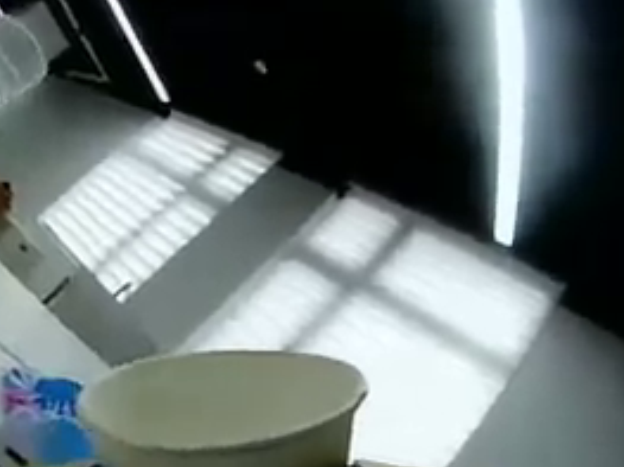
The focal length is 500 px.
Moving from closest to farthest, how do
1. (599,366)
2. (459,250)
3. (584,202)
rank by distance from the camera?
(599,366) < (584,202) < (459,250)

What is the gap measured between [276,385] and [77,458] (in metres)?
0.204

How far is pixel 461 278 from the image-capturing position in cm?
304.1

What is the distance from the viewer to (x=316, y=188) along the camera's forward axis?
3.960 meters

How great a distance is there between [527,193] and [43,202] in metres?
4.312

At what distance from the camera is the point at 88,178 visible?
4713 millimetres

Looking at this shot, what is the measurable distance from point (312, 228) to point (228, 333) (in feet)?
3.254

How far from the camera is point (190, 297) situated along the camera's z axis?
11.305 feet

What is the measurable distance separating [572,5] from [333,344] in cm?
225.2

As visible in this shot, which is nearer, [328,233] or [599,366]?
[599,366]

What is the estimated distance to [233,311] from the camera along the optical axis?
328.9cm

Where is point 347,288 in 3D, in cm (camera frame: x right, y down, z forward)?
(23.0, 34.8, 321.6)

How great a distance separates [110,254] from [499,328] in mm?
2977

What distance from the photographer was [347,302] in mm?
3149

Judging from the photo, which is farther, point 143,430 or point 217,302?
point 217,302

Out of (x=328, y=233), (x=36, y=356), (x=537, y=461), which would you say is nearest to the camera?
(x=36, y=356)

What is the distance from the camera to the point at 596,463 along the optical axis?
1980mm

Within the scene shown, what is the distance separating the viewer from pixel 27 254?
308.5cm

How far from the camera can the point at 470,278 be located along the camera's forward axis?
9.925 ft

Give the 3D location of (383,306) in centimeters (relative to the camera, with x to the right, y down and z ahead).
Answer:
(44.1, 44.7, 305.3)

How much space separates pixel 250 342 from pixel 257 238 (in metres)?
0.899

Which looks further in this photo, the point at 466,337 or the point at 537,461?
the point at 466,337

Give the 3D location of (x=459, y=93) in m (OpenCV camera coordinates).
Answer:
(0.914, -0.841, 2.906)
